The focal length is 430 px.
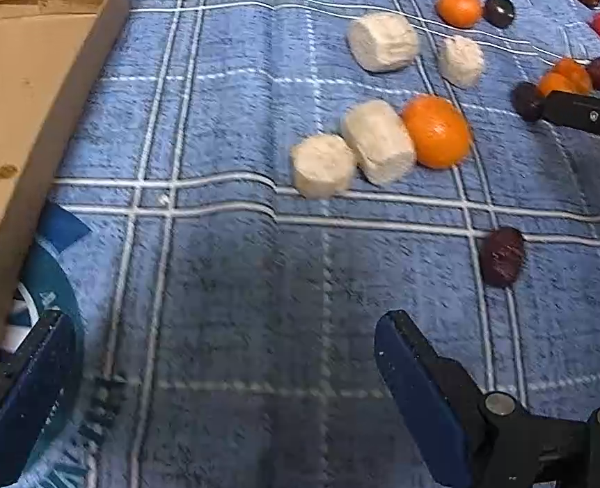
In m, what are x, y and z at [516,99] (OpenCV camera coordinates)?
(0.137, -0.083, 0.229)

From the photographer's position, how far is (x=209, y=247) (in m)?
0.17

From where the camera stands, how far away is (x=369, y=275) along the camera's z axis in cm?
17.2

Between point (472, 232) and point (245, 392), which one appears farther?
point (472, 232)

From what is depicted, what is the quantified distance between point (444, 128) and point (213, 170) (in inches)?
4.18

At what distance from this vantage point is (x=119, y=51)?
21.5 centimetres

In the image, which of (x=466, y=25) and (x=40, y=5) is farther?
(x=466, y=25)

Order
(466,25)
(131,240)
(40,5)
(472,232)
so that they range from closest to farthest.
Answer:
(131,240), (472,232), (40,5), (466,25)

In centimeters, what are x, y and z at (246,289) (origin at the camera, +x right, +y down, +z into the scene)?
(-2.0, 1.7, 16.1)

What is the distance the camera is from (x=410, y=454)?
141 mm

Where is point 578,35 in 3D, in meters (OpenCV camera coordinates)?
(0.270, -0.177, 0.301)

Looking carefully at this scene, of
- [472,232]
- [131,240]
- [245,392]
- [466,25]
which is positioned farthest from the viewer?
[466,25]

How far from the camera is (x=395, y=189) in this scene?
0.19 meters

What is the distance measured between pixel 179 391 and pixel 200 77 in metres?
0.16

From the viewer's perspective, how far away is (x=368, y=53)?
21.7cm

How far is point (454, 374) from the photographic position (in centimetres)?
8.9

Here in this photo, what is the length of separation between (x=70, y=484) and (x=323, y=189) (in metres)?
0.15

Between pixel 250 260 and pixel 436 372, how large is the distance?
0.309ft

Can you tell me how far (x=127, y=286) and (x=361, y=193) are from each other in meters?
0.11

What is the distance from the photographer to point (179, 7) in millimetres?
240

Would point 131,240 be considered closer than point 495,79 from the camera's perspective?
Yes

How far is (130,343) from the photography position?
146mm

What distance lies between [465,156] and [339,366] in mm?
127
